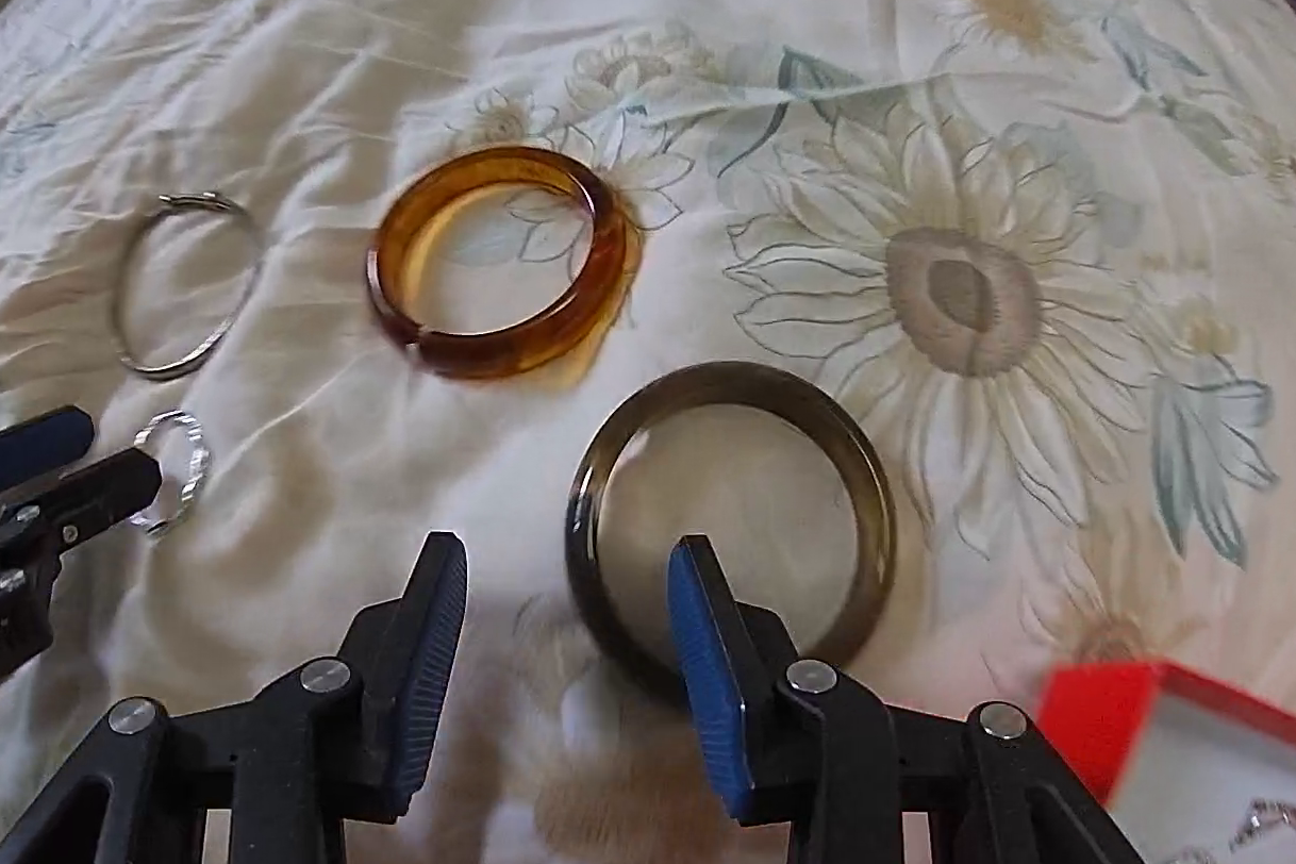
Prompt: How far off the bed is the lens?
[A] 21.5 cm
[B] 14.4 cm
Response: B

